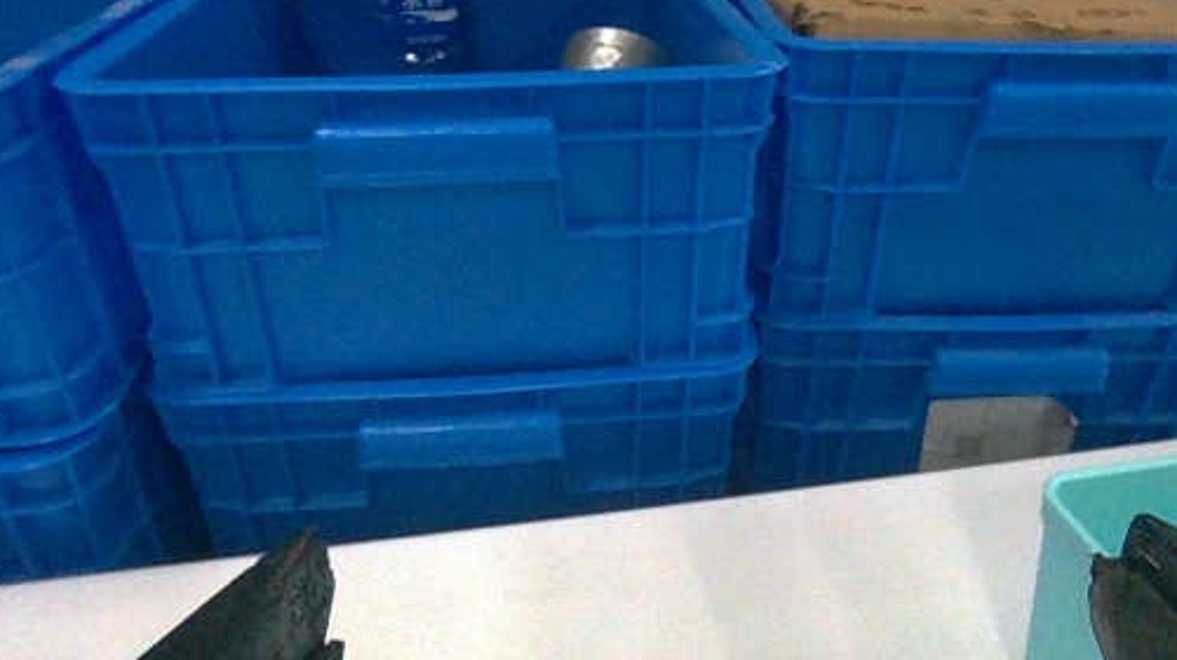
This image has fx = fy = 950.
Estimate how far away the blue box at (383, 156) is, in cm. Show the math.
Physical size ~ 29.4 cm
Endpoints: (101, 170), (760, 139)
Size in pixels = sqrt((760 - 101)**2 + (170 - 139)**2) = 660 px
Distance = focal length * physical size / size in pixels = 950 * 29.4 / 660 = 42.3 cm
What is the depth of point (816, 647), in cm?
40.7
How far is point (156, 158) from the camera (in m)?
0.407
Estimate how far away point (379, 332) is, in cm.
47.0
